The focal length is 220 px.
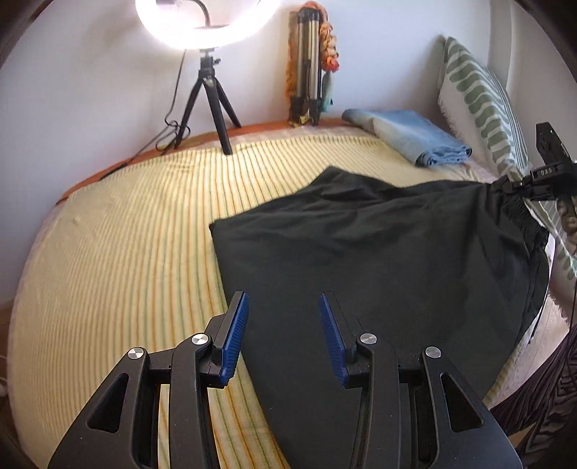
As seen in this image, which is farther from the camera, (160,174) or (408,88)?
(408,88)

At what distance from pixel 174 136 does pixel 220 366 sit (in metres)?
0.463

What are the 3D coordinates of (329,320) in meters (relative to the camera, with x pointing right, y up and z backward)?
(0.020, -0.036, -0.091)

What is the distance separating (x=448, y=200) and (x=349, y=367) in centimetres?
27.9

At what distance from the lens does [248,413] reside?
0.372ft

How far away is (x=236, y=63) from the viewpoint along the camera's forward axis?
1.173ft

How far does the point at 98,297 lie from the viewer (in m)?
0.166

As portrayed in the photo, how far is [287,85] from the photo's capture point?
1.390 ft

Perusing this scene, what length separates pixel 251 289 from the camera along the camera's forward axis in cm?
17.4

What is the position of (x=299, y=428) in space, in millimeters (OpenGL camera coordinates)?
(10, -121, -102)

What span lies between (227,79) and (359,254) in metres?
0.445

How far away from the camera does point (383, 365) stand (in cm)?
6.0

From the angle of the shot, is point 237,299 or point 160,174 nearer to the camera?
point 237,299

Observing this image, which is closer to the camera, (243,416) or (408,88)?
(243,416)

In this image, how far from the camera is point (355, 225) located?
21.6 cm

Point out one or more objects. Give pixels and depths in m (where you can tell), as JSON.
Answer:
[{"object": "yellow striped sheet", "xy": [126, 235], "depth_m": 0.225}, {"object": "small tripod", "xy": [215, 108], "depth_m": 0.324}, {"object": "green patterned pillow", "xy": [483, 100]}]

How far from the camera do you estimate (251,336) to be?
148 mm

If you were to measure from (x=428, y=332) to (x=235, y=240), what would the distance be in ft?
0.612
